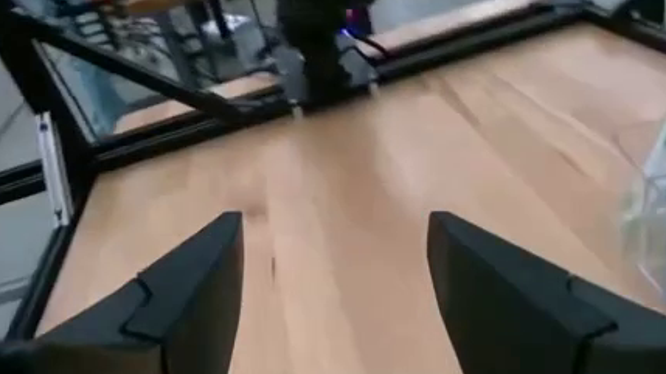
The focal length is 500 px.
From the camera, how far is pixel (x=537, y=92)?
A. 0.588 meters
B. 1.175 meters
A
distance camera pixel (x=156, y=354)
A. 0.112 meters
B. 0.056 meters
B
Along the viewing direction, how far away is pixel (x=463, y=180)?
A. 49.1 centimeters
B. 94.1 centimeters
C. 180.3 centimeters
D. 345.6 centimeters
A
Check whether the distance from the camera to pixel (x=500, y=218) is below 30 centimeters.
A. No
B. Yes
A
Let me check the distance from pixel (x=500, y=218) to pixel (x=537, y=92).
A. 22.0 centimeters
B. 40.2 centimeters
A
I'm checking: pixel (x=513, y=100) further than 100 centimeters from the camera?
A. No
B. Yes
A
